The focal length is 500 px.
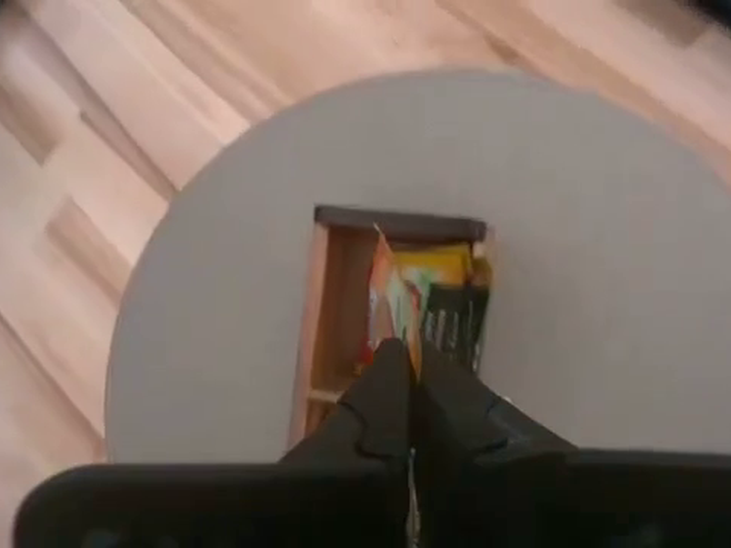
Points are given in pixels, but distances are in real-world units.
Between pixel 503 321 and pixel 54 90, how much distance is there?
31.3 centimetres

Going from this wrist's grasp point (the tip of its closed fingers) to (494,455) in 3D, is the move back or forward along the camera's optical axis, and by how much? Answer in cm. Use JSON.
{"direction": "back", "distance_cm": 4.9}

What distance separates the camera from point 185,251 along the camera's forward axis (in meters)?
0.289

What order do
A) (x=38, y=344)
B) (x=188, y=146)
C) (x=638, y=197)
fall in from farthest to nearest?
(x=38, y=344) → (x=188, y=146) → (x=638, y=197)

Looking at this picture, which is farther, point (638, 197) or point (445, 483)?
point (638, 197)

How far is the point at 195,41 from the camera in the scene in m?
0.292

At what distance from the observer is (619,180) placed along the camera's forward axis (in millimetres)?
240

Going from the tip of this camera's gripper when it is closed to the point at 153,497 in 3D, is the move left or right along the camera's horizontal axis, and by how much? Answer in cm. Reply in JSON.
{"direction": "left", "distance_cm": 2.3}

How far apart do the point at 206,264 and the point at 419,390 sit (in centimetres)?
22.9

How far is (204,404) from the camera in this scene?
285 millimetres

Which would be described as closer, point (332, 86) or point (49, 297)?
point (332, 86)

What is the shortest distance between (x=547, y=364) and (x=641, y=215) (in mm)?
84

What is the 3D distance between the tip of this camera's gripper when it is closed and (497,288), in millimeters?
154

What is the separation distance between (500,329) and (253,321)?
134 millimetres

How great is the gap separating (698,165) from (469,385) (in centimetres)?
21.7

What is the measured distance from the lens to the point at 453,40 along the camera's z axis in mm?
259

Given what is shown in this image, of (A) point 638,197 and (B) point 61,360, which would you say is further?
(B) point 61,360

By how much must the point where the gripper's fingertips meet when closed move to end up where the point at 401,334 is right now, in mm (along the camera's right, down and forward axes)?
(0, -6, 2)

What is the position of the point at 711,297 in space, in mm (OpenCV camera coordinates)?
(161, 11, 230)

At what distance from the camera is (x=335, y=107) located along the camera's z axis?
0.887ft

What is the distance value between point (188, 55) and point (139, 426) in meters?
0.225

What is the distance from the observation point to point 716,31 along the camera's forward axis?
9.18 inches

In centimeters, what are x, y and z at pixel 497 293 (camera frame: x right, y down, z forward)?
(6.6, 1.0, 25.1)

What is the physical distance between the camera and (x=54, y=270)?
1.020 feet

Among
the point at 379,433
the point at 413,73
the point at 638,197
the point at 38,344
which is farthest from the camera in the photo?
the point at 38,344

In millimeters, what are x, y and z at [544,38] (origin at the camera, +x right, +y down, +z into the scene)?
(90, -118, 250)

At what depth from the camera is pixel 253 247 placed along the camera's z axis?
280 millimetres
